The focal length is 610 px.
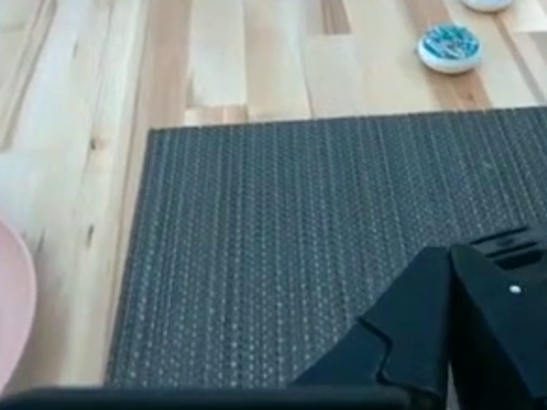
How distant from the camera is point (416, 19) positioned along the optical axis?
1.654ft

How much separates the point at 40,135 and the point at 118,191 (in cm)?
8.2

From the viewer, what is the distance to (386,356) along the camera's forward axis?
0.066 meters

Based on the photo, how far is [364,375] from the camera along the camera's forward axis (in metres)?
0.063

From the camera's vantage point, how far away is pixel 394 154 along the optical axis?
399 mm

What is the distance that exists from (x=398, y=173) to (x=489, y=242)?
19.6 centimetres

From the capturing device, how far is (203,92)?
1.506 feet

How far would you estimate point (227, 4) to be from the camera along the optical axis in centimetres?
53.6

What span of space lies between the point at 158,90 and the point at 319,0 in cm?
17.1

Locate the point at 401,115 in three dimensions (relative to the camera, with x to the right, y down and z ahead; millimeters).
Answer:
(92, -64, 424)

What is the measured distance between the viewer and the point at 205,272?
0.353 m

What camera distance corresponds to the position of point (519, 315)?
73 mm

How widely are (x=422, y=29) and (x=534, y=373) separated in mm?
476

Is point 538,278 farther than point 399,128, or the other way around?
point 399,128

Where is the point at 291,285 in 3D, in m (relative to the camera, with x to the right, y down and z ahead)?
(0.011, 0.044, 0.341)

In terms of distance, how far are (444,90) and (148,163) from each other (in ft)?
0.709

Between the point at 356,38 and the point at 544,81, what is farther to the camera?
the point at 356,38

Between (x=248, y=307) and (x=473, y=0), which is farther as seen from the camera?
(x=473, y=0)

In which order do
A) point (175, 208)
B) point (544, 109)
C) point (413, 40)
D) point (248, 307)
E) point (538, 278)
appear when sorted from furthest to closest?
point (413, 40), point (544, 109), point (175, 208), point (248, 307), point (538, 278)

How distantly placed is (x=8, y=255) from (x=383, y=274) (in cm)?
19.7

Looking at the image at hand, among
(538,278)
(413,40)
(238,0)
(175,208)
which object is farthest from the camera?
(238,0)

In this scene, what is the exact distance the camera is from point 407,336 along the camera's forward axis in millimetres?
70

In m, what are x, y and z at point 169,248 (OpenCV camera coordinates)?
(-0.057, 0.024, 0.367)
